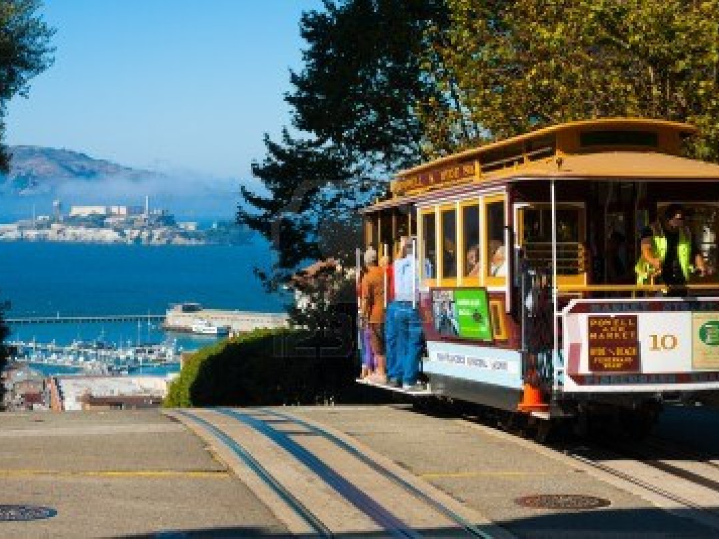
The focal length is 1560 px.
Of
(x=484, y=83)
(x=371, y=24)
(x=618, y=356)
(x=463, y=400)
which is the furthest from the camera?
(x=371, y=24)

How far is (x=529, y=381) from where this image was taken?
16.2 metres

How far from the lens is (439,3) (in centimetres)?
4297

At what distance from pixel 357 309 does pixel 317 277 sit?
60.1 feet

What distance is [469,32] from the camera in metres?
31.7

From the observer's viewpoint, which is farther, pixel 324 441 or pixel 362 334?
pixel 362 334

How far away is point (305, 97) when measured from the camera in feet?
154

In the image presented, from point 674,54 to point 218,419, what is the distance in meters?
10.2

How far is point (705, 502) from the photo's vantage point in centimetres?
1309

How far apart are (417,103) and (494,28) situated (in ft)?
7.88

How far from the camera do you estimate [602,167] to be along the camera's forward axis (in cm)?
1597

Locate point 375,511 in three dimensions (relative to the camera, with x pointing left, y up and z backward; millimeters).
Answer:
(-125, -1914, -12336)

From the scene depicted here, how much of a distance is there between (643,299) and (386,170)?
1193 inches

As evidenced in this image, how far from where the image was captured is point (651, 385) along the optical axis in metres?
15.5

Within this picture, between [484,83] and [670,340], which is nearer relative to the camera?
[670,340]

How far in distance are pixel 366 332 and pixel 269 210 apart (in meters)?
27.5

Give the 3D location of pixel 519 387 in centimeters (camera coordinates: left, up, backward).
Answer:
(-168, -124, -1644)

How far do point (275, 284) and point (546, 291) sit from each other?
106ft

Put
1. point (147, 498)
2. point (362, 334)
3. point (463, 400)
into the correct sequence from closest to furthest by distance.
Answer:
point (147, 498) < point (463, 400) < point (362, 334)

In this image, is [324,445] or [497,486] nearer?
[497,486]

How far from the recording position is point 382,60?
145ft

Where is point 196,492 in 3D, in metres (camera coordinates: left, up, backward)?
(1.38, -1.89, -13.19)

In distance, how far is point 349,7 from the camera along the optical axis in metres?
45.4
